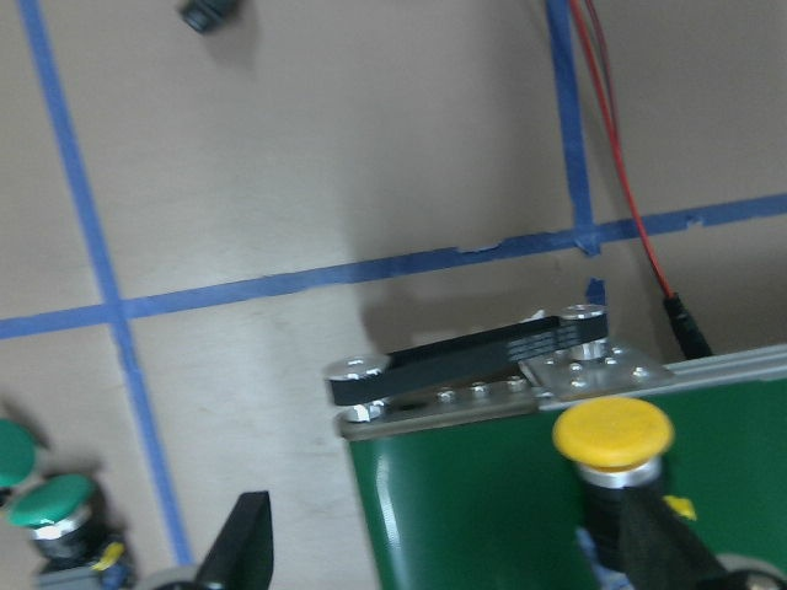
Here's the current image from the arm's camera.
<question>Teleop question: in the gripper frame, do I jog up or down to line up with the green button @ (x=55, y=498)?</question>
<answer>Down</answer>
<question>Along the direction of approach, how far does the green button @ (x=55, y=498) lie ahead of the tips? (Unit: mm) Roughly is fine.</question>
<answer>133 millimetres</answer>
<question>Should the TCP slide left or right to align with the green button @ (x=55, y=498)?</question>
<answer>Left</answer>
